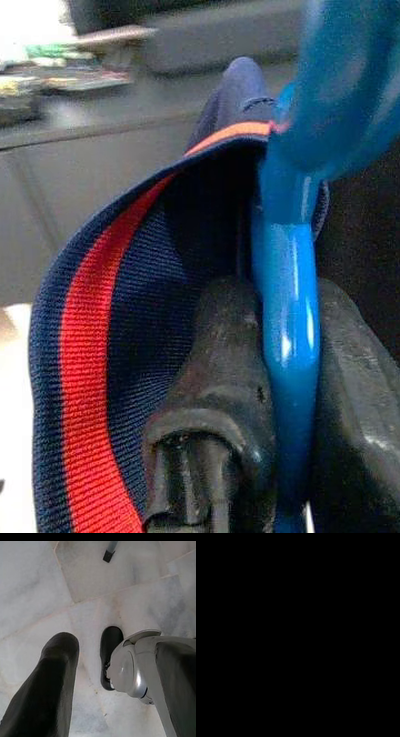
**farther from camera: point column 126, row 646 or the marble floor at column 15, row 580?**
the marble floor at column 15, row 580

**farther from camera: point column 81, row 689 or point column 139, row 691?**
point column 81, row 689

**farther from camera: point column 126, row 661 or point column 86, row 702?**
point column 86, row 702

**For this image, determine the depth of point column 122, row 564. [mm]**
621mm

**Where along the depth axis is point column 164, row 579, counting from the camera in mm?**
630mm

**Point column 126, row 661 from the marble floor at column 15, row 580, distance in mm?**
470mm

